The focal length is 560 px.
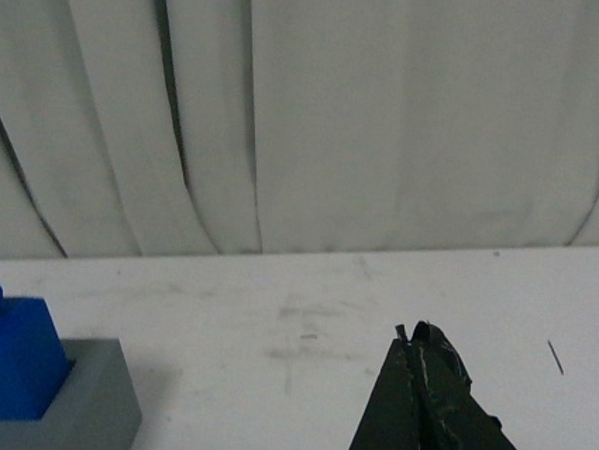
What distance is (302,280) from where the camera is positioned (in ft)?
1.879

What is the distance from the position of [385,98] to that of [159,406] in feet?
1.037

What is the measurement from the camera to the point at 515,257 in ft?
1.916

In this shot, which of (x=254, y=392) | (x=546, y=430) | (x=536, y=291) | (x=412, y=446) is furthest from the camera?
(x=536, y=291)

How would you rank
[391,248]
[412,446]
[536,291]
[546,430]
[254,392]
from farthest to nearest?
1. [391,248]
2. [536,291]
3. [254,392]
4. [546,430]
5. [412,446]

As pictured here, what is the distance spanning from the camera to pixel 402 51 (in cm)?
46.7

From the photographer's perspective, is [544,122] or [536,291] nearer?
[544,122]

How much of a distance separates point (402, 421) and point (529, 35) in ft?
1.473

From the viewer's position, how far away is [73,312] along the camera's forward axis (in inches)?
21.67

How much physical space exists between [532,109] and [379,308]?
8.98 inches

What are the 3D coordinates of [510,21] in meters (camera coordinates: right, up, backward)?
(0.172, 0.165, -0.443)

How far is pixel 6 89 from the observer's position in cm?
49.3

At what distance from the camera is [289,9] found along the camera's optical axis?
1.471 ft

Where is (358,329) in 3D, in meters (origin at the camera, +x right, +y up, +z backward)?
(0.054, -0.094, -0.504)

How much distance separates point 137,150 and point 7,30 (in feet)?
0.448

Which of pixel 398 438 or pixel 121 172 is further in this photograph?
pixel 121 172

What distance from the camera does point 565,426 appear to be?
396 millimetres

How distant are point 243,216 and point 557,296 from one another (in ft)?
1.055

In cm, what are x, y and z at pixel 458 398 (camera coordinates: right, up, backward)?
(2.3, -2.5, -7.9)

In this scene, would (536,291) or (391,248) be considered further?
(391,248)

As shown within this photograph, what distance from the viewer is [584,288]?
0.532m

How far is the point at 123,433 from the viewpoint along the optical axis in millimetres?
395

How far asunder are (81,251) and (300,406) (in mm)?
328
